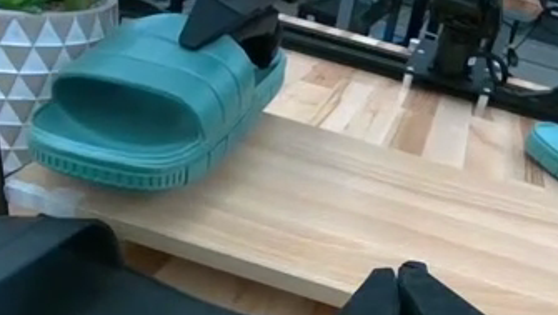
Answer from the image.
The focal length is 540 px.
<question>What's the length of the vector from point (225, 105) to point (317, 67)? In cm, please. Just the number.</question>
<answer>44.4</answer>
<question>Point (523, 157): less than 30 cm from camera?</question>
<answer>No.</answer>
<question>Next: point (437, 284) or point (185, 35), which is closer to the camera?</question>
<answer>point (437, 284)</answer>
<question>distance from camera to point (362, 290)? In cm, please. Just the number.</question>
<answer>9.0</answer>
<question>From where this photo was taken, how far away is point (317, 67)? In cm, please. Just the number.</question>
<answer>75.6</answer>
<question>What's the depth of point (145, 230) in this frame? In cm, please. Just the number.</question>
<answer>30.7</answer>
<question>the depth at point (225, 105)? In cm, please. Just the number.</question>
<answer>33.1</answer>
